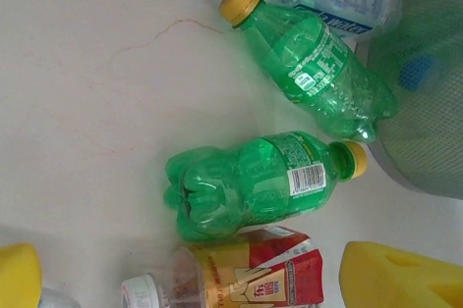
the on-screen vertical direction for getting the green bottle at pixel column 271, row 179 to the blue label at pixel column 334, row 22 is up
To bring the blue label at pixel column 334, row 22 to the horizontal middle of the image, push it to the left.
